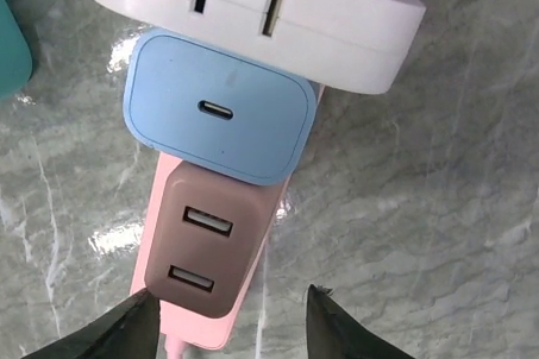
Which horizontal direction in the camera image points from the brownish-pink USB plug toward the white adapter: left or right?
right
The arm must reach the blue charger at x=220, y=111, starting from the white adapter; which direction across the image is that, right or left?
left
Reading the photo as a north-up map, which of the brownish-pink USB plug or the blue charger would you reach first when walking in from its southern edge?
the brownish-pink USB plug
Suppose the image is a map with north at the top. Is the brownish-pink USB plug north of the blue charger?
no
